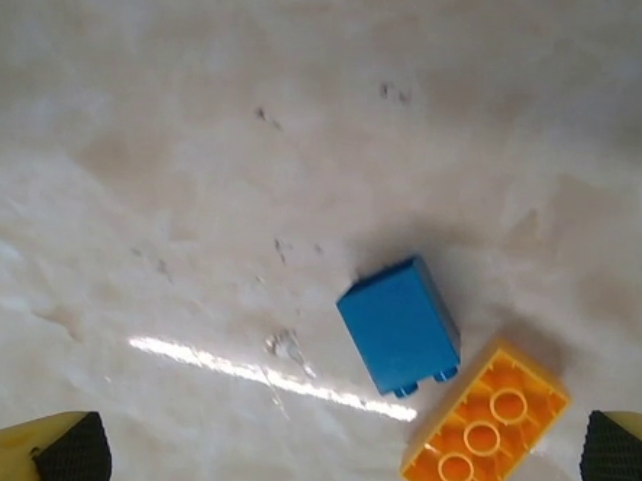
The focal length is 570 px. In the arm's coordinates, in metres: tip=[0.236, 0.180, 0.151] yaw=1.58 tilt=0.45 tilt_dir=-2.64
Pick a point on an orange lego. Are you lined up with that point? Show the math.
Orange lego: pixel (496, 413)
Where the gripper would land: (416, 309)
Error right in the image ≈ 0.028 m
Error up in the image ≈ -0.039 m
Image right, in the arm's axes = (cos(yaw), sin(yaw)) = (cos(1.58), sin(1.58)) = (-0.009, 1.000)
Image up, in the arm's axes = (-sin(yaw), cos(yaw)) = (-1.000, -0.009)
Move = error right × image right + error up × image up = 0.028 × (-0.009, 1.000) + (-0.039) × (-1.000, -0.009) = (0.039, 0.028) m
Target = tip + move = (0.236, 0.180) + (0.039, 0.028) = (0.275, 0.208) m
Length of the move = √(0.039² + 0.028²) = 0.048 m
Lined up (within 0.02 m)? 0.048 ≥ 0.02, so no
